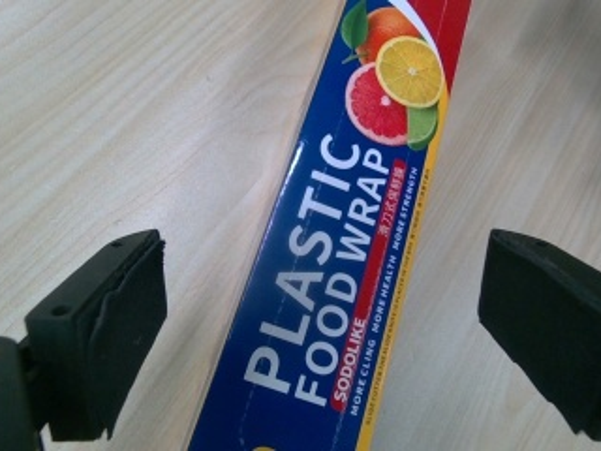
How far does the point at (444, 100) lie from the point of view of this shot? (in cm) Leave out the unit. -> 16.1
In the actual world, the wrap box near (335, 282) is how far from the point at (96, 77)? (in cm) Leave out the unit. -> 13.8
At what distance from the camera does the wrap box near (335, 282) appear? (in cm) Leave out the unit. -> 13.4
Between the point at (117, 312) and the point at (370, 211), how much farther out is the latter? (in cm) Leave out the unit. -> 7.0
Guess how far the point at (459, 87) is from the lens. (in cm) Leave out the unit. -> 22.7
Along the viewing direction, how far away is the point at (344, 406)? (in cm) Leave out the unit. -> 12.6
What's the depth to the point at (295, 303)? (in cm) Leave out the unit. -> 13.0
